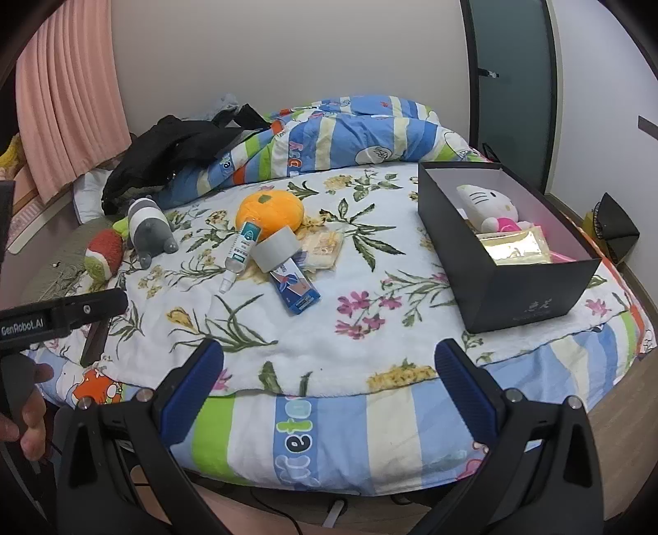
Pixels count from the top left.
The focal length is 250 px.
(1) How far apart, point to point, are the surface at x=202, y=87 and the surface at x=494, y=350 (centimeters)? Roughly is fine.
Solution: roughly 166cm
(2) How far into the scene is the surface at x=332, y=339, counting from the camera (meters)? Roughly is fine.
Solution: roughly 0.31m
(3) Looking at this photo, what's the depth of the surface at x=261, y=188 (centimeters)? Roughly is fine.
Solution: roughly 76cm
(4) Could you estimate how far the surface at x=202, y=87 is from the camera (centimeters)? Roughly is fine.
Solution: roughly 103cm
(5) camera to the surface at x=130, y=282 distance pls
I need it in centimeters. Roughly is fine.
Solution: roughly 46cm
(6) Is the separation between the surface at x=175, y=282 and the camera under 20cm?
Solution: no
